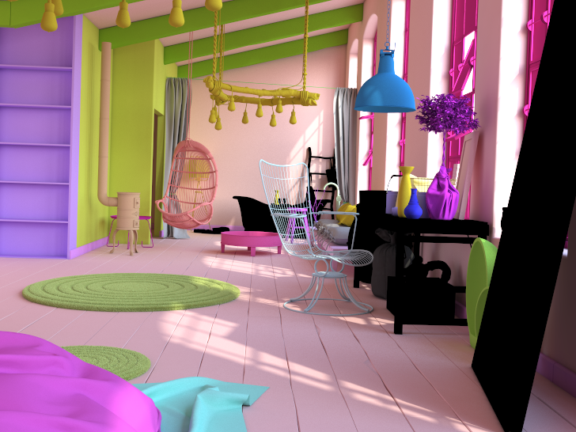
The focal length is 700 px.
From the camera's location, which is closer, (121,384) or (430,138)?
(121,384)

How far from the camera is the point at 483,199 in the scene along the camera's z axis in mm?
5216

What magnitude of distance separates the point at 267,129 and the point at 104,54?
525cm

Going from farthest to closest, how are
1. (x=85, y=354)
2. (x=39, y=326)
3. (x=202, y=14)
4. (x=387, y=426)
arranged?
(x=202, y=14), (x=39, y=326), (x=85, y=354), (x=387, y=426)

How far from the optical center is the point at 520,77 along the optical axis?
498 cm

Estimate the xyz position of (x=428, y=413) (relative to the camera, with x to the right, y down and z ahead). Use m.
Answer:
(0.65, 0.92, 3.29)

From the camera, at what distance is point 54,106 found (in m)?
8.54

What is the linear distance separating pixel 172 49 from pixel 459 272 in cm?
758

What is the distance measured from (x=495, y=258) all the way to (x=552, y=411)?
1.00 meters

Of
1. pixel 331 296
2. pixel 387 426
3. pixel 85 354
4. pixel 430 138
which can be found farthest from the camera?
pixel 430 138

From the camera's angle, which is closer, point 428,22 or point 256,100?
point 428,22

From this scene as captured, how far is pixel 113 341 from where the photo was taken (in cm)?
448

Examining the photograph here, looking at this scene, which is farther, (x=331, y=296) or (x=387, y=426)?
(x=331, y=296)

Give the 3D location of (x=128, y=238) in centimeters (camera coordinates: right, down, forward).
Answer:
(-228, 32, 1005)

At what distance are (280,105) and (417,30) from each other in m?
2.45

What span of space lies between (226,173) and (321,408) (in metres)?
11.0

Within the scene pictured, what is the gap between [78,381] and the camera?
2.50 metres

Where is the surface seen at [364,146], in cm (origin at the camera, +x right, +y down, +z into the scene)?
(130, -118, 1193)

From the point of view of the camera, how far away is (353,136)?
12.3 m

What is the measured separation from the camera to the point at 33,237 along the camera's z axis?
29.0 ft

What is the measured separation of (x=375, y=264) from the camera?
6.54 m

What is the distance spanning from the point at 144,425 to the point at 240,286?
4.31 metres

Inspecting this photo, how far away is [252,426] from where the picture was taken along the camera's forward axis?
305cm
